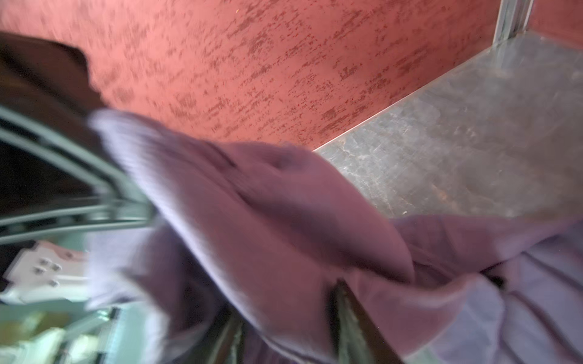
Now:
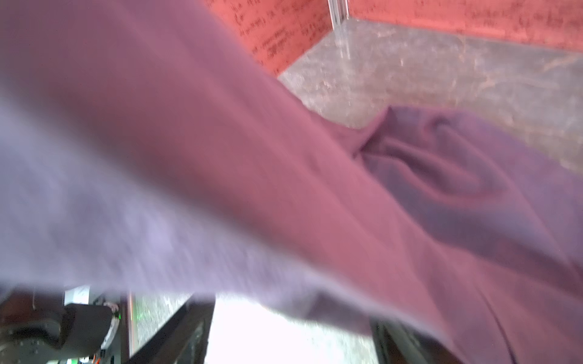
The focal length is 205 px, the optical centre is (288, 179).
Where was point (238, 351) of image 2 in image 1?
out of view
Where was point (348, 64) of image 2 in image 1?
[509, 110]
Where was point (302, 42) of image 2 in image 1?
[445, 57]
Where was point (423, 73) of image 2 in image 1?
out of view
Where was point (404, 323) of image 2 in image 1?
moved
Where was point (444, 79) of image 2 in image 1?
out of view
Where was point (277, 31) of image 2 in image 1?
[418, 48]
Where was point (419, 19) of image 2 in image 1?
out of view
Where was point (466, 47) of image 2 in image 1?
out of view
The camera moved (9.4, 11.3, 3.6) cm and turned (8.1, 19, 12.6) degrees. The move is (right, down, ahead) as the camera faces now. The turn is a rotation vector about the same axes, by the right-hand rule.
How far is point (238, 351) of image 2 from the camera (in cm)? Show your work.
Same point in image 1: out of view, so can't triangulate
Estimated depth ~ 24.7 cm
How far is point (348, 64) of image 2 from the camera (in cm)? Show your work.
Same point in image 1: (509, 110)
Lens distortion: small, but non-square pixels can throw off triangulation
Estimated depth ~ 45.0 cm
